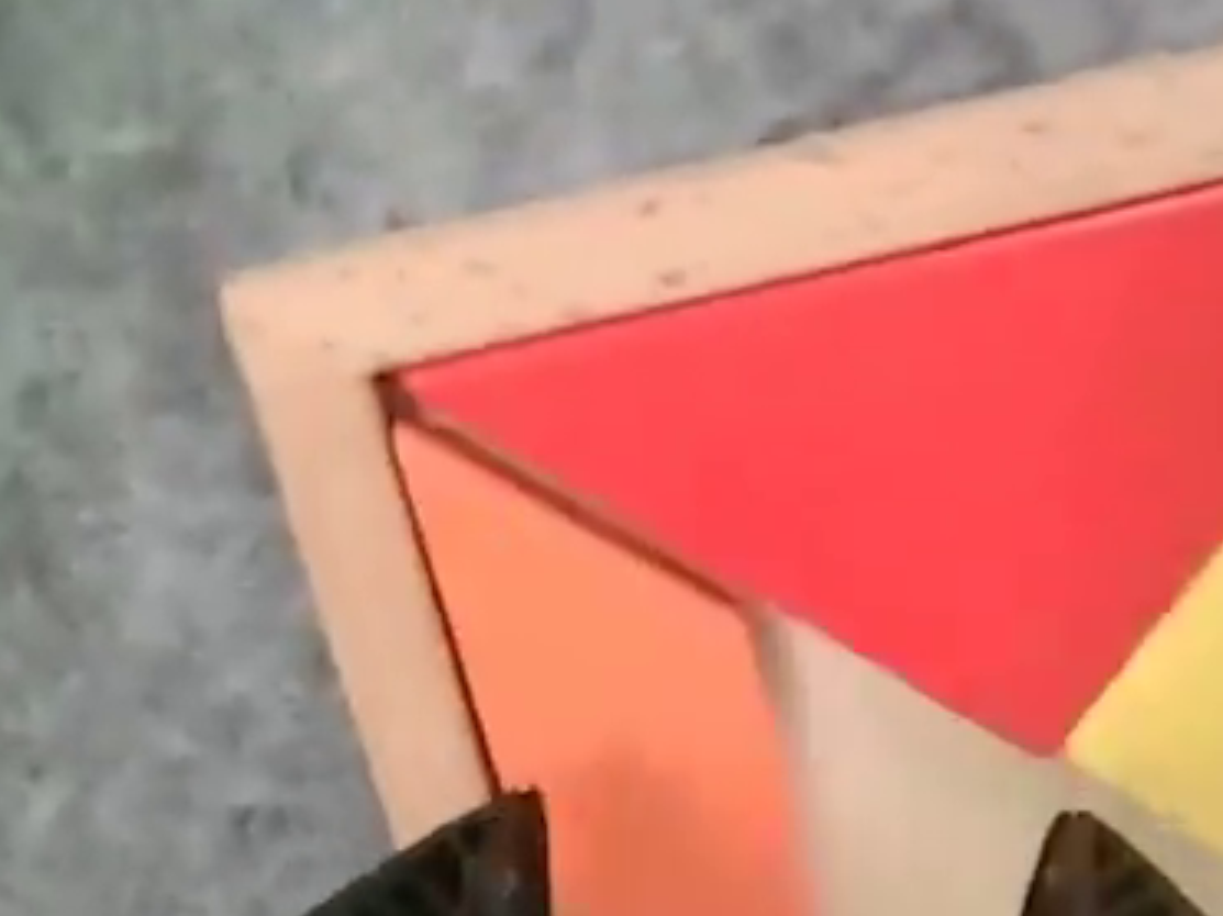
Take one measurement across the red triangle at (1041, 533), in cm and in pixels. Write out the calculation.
Physical size ~ 4.8 cm
Edge pixels: (976, 241), (1082, 711)
Size in the image = sqrt((1082 - 976)**2 + (711 - 241)**2) = 482 px
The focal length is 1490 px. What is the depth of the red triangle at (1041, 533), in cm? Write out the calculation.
Distance = focal length * physical size / size in the image = 1490 * 4.8 / 482 = 14.8 cm
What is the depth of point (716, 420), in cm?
13.6
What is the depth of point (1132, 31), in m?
0.136
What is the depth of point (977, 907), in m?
0.164
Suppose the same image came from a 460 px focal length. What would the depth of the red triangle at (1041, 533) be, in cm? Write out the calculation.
Distance = focal length * physical size / size in the image = 460 * 4.8 / 482 = 4.6 cm
